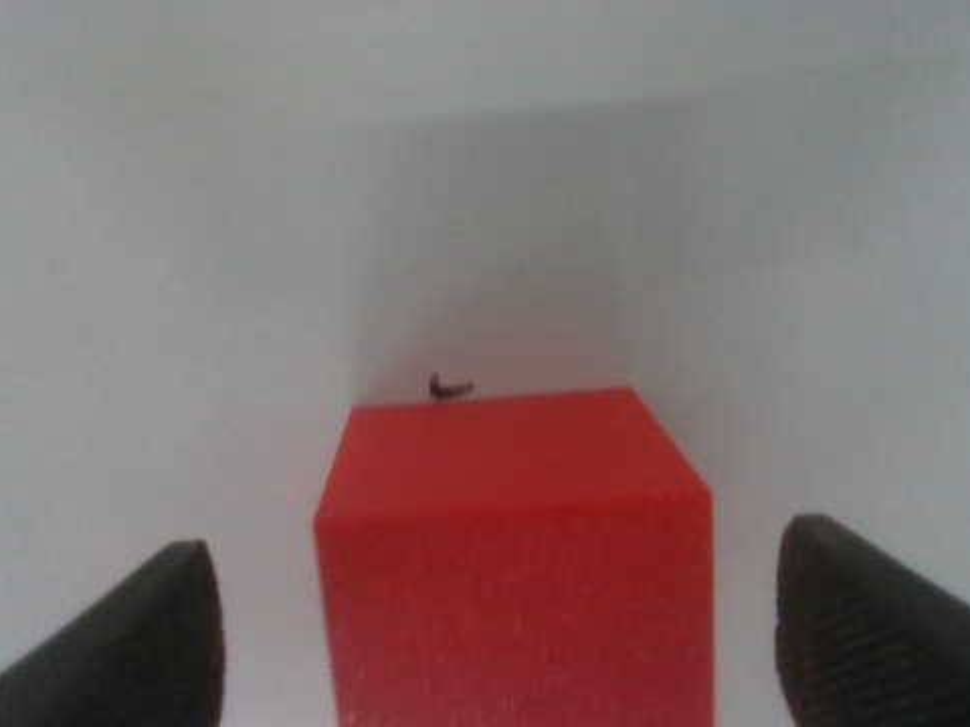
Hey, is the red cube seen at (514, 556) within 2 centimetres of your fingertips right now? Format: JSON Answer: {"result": true}
